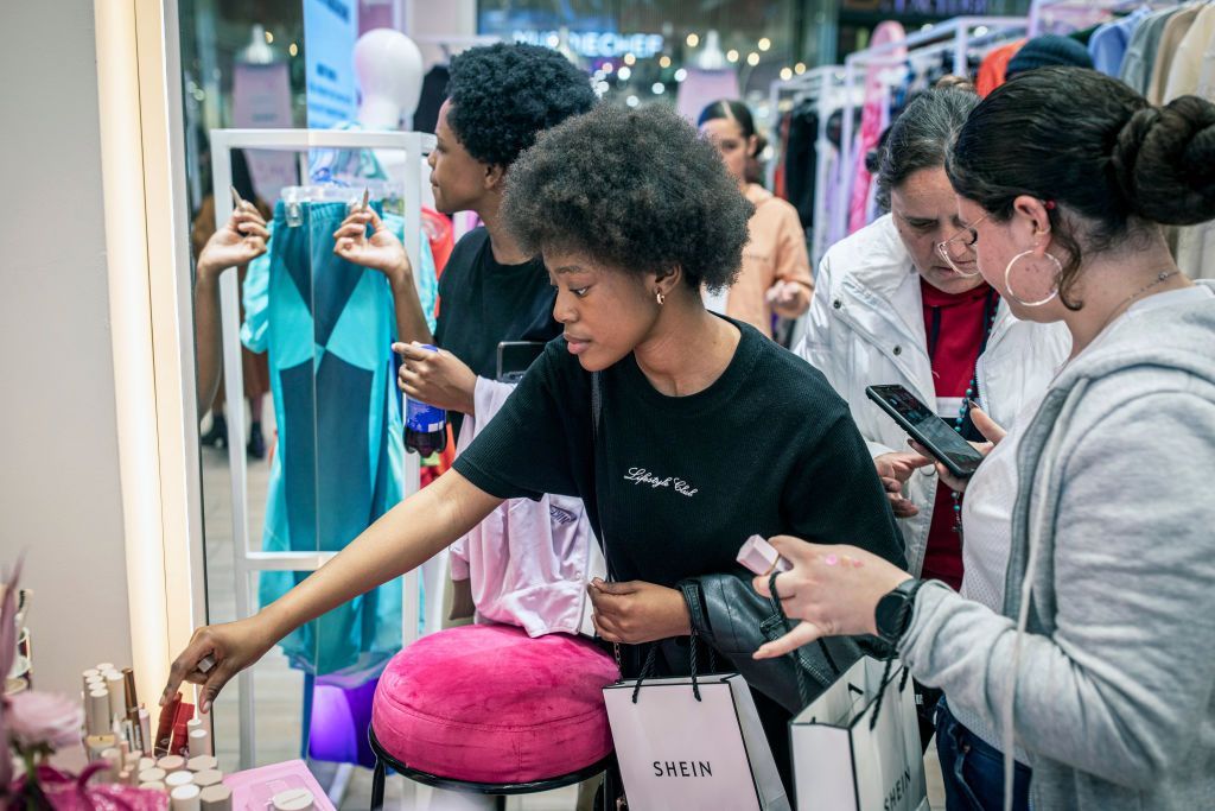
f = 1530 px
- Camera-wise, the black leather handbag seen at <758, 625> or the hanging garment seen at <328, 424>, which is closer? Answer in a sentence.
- In the comparison between the black leather handbag seen at <758, 625> and the hanging garment seen at <328, 424>, the closer to the camera is the black leather handbag.
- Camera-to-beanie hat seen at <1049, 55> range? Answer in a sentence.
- The beanie hat seen at <1049, 55> has a depth from the camera of 11.0 feet.
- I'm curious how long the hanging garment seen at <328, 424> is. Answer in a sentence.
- The overall length of the hanging garment seen at <328, 424> works out to 2.8 feet.
